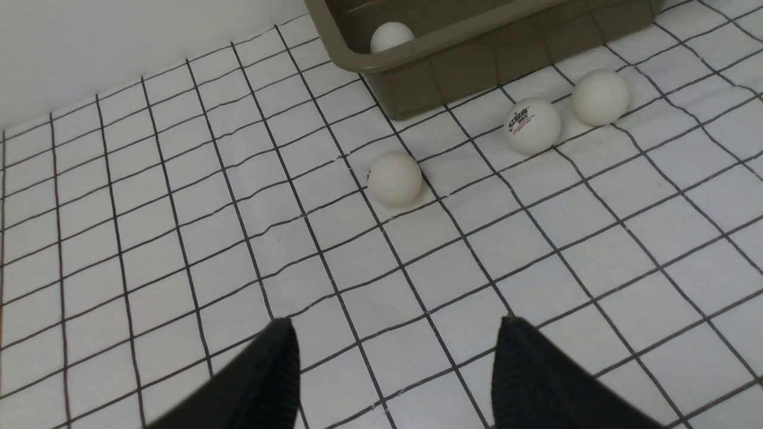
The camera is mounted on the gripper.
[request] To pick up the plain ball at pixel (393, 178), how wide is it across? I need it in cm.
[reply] About 4.0 cm across.
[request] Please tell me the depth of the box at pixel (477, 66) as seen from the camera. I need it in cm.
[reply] About 41.4 cm from the camera.
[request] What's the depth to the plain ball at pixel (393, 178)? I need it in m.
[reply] About 0.376 m from the camera.
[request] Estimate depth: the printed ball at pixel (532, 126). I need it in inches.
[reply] The depth is 14.9 in.
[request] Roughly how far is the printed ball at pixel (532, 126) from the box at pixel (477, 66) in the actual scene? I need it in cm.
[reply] 7.1 cm
